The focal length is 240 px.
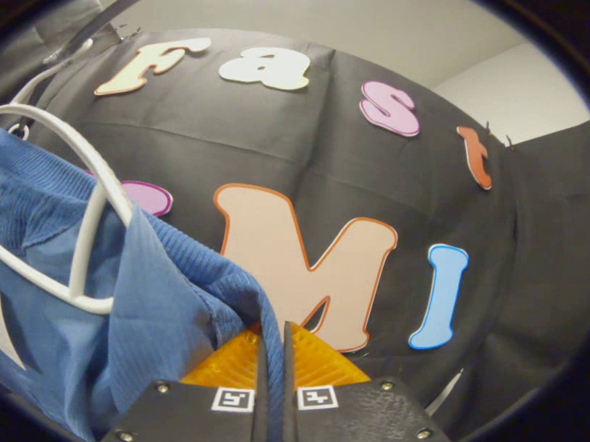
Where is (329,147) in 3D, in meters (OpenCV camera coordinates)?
(0.071, -0.166, 0.440)

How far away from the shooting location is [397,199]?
449 millimetres

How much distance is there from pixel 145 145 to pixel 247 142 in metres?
0.19

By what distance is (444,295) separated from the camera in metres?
0.43

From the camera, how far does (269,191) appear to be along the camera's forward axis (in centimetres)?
35.3

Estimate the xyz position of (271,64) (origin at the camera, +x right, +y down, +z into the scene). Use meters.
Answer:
(-0.050, -0.478, 0.486)

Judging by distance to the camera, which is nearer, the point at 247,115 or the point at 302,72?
the point at 247,115

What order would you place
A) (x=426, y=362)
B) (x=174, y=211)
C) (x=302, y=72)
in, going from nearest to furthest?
(x=174, y=211) < (x=426, y=362) < (x=302, y=72)

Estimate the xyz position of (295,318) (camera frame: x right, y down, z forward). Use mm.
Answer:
(4, 171, 331)

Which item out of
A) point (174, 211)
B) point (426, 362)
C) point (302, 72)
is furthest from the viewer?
point (302, 72)

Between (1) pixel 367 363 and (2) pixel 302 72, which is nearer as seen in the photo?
(1) pixel 367 363

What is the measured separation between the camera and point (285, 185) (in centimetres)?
38.7

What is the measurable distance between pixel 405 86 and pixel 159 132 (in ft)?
2.51

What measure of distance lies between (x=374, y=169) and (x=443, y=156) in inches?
11.16

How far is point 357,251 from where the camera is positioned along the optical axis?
388mm

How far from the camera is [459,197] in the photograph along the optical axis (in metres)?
0.51

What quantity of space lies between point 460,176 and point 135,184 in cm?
78.2

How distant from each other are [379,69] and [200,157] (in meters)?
0.70

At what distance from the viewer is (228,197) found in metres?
0.34

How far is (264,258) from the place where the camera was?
1.108 ft

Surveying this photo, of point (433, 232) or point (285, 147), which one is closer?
point (285, 147)

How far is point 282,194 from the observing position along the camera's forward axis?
36.2cm

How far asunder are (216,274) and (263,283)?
8.02 inches
